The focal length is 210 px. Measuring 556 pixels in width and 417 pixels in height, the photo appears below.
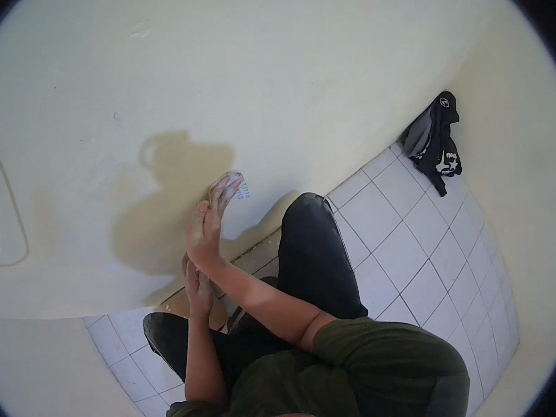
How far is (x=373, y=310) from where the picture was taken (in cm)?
95.4

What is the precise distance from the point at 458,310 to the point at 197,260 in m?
1.532

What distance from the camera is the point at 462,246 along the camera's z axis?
3.338 ft

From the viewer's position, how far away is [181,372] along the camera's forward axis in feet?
1.273

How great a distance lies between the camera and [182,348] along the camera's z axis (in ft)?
1.447

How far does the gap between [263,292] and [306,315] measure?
9.2 centimetres

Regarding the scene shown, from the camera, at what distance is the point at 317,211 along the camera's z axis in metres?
0.549

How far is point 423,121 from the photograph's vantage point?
100.4 centimetres

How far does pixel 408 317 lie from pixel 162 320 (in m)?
1.191

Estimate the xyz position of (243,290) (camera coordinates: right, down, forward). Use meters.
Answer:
(-0.062, 0.150, 0.365)

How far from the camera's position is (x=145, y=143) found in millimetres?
195

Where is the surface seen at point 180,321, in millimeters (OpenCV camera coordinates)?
(-268, 312, 486)

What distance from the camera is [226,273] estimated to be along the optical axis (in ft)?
1.172

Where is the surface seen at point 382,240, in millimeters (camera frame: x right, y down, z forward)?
(574, 168, 1059)

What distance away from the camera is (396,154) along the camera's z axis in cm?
120.5
